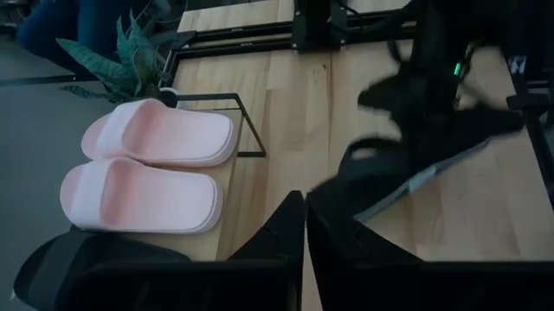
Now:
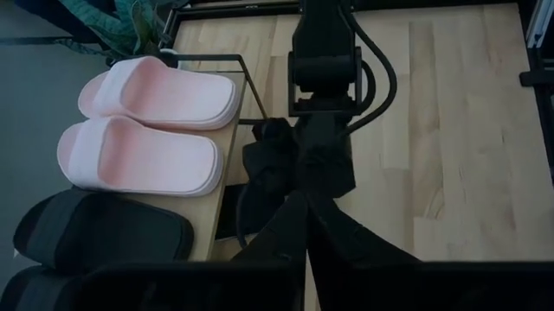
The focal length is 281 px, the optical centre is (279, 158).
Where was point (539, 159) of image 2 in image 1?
[534, 180]
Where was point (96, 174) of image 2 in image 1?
[98, 215]
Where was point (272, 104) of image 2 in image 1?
[269, 136]
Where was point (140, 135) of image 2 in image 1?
[142, 174]
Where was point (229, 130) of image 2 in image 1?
[228, 166]
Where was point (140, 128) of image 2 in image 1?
[142, 168]
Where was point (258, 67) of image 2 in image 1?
[254, 101]
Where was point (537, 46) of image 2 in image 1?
[519, 71]
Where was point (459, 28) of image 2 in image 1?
hidden
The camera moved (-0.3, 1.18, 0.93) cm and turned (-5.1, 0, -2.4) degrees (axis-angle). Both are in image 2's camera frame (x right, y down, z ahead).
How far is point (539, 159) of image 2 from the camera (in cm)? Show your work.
Same point in image 1: (534, 180)
Lens distortion: small
Without the rotation = (534, 180) rotated by (5.1, 0, 2.4) degrees = (532, 166)
Shift in x = 532 − 539 = -7 px, too small to triangulate
Estimated depth ≈ 43.9 cm
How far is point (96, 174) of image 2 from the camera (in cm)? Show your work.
Same point in image 1: (98, 215)
Lens distortion: small
Without the rotation = (98, 215) rotated by (5.1, 0, 2.4) degrees = (99, 182)
Shift in y = 182 − 174 = 8 px, too small to triangulate
Estimated depth ≈ 33.2 cm
